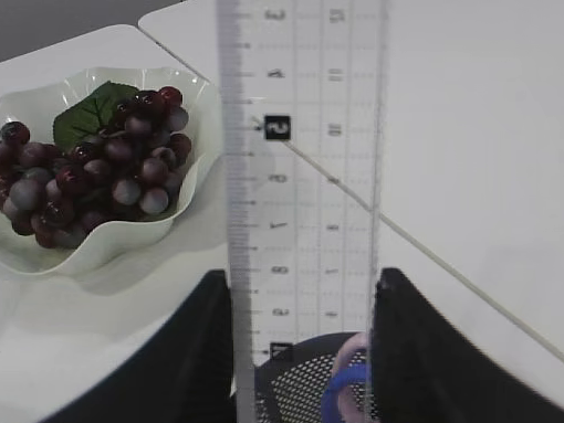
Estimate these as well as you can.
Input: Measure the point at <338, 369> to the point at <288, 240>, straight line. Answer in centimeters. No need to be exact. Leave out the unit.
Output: 3
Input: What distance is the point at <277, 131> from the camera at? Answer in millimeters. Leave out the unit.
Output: 100
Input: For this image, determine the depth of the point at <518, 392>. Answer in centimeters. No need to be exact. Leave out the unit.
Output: 7
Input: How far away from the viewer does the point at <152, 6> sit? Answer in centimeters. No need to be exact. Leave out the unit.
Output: 107
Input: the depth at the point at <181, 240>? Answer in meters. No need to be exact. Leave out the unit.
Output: 0.37
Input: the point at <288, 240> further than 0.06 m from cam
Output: yep
